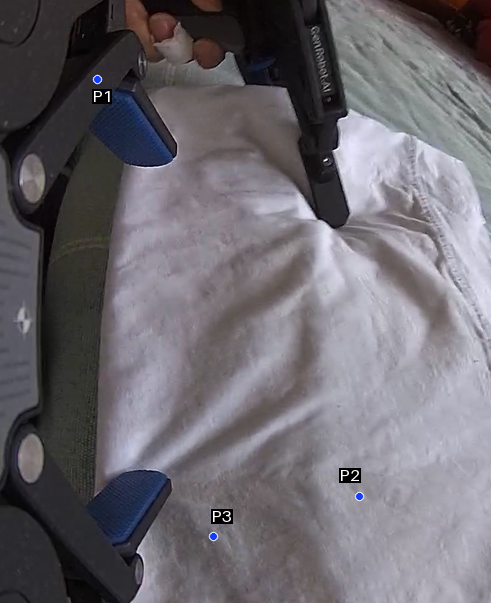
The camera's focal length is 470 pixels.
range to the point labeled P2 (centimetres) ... 15
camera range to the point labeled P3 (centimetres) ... 13
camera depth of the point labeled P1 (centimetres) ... 7
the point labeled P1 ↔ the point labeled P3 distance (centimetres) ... 13
